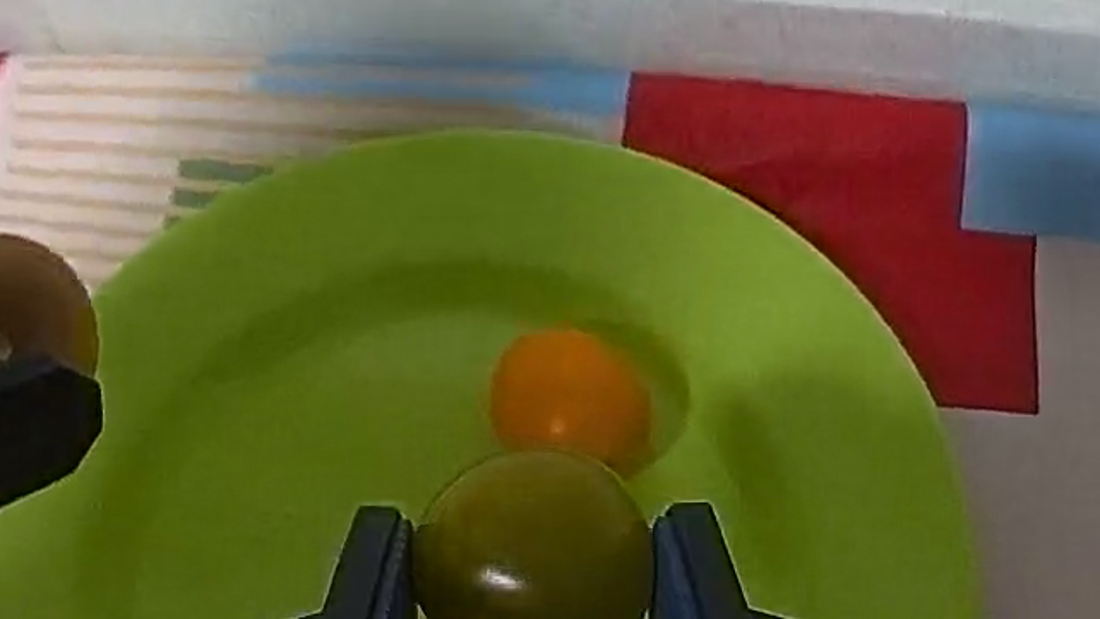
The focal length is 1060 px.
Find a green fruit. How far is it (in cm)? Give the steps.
Location: (530, 561)
Edges: (414, 574), (650, 556)
Apparent size = √((650 − 414)² + (574 − 556)²) = 237 px
True size ≈ 2.5 cm
Depth = focal length × true size / apparent size = 1060 × 2.5 / 237 = 11.2 cm
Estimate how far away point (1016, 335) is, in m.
0.225
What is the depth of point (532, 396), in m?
0.205
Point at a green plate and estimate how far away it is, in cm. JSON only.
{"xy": [302, 345], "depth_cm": 24.5}
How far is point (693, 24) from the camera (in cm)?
25.2
